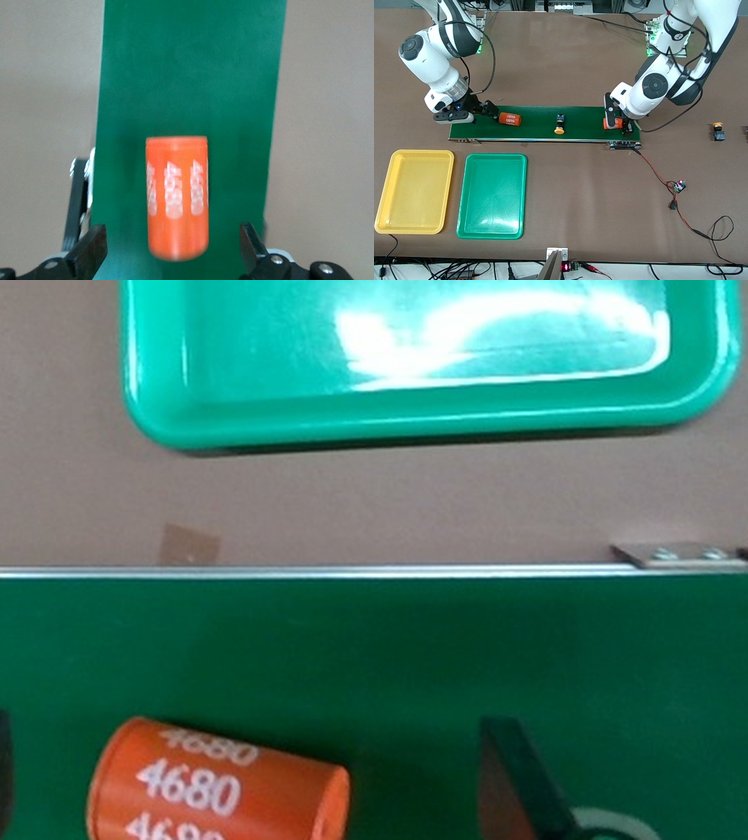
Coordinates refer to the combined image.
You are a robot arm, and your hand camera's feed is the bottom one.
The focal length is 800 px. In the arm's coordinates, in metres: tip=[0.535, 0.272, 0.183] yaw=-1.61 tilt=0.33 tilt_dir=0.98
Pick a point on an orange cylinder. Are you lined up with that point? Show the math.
Orange cylinder: at (222, 810)
Going straight down, the gripper lands at: (369, 635)
Error right in the image ~ -0.043 m
Error up in the image ~ -0.054 m
Image right, in the arm's axes = (cos(yaw), sin(yaw)) = (cos(-1.61), sin(-1.61)) = (-0.039, -0.999)
Image up, in the arm's axes = (-sin(yaw), cos(yaw)) = (0.999, -0.039)
Move = error right * image right + error up * image up = -0.043 * (-0.039, -0.999) + (-0.054) * (0.999, -0.039) = (-0.052, 0.045) m
Goal = tip + move = (0.535, 0.272) + (-0.052, 0.045) = (0.483, 0.317) m
Length of the move = sqrt((-0.052)**2 + 0.045**2) = 0.069 m
Lined up (within 0.02 m)? 0.069 >= 0.02, so no
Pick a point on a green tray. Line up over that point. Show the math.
Green tray: at (423, 416)
Going straight down, the gripper lands at: (369, 635)
Error right in the image ~ 0.015 m
Error up in the image ~ 0.081 m
Image right, in the arm's axes = (cos(yaw), sin(yaw)) = (cos(-1.61), sin(-1.61)) = (-0.039, -0.999)
Image up, in the arm's axes = (-sin(yaw), cos(yaw)) = (0.999, -0.039)
Move = error right * image right + error up * image up = 0.015 * (-0.039, -0.999) + 0.081 * (0.999, -0.039) = (0.080, -0.018) m
Goal = tip + move = (0.535, 0.272) + (0.080, -0.018) = (0.615, 0.254) m
Length of the move = sqrt(0.080**2 + (-0.018)**2) = 0.082 m
Lined up already (within 0.02 m)? 0.082 >= 0.02, so no
